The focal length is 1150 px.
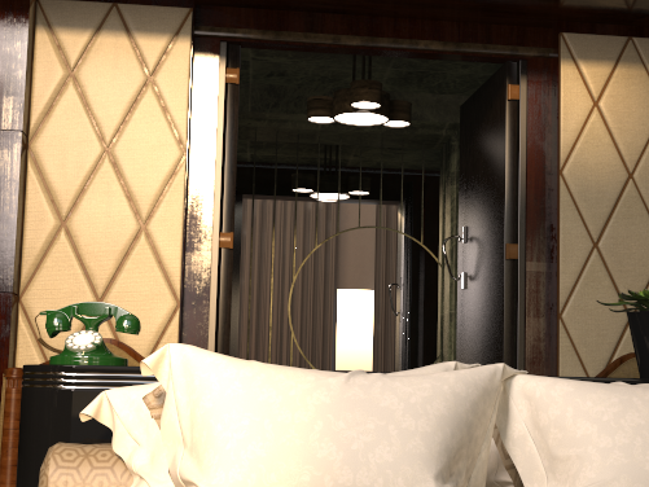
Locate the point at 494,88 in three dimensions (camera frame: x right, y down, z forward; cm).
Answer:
(74, -68, 502)

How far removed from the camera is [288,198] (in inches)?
255

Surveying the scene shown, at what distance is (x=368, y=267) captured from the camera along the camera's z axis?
646cm

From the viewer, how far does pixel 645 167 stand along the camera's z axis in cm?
465

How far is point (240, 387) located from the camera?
5.13ft

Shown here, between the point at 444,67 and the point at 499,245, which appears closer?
the point at 499,245

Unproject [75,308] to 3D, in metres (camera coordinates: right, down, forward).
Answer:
(-0.49, 0.13, 2.33)

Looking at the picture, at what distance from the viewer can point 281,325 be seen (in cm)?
638

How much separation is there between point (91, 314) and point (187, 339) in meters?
2.24

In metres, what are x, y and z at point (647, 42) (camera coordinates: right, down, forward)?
(1.34, -0.84, 4.72)

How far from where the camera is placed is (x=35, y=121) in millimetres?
4508

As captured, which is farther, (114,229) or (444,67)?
(444,67)

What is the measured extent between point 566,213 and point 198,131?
152 cm

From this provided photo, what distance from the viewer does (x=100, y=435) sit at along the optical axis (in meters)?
2.18

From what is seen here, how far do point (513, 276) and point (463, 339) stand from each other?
0.68 m

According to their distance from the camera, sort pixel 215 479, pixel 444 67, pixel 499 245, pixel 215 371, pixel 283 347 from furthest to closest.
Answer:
1. pixel 283 347
2. pixel 444 67
3. pixel 499 245
4. pixel 215 371
5. pixel 215 479

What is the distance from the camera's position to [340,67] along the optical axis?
5.88 metres

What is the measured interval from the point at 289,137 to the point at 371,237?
28.6 inches

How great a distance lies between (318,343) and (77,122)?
2.31 metres

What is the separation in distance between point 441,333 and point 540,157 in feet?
6.25

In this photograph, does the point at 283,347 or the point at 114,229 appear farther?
the point at 283,347

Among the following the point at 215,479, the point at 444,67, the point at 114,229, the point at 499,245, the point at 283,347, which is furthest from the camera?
the point at 283,347

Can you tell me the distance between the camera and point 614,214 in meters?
4.62
